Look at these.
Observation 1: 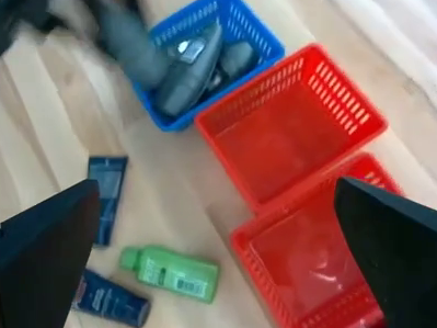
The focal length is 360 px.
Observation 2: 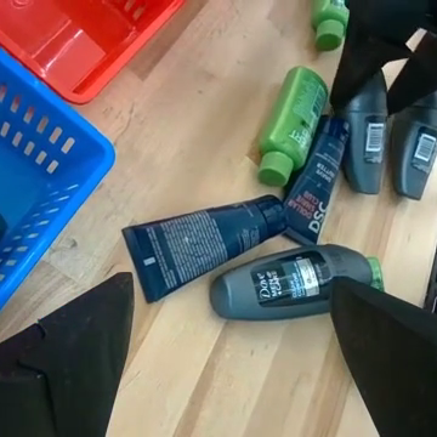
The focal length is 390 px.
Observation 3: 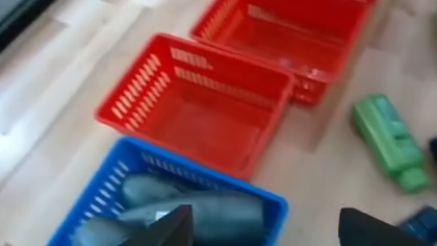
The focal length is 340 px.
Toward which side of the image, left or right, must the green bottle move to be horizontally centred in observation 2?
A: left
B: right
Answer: A
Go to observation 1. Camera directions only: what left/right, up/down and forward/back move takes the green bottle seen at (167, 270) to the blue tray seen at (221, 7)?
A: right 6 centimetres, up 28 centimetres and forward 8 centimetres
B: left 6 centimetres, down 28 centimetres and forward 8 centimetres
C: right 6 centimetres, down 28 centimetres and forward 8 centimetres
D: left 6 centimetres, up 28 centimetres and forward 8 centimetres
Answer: A
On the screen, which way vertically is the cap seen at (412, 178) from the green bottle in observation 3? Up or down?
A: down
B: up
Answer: A
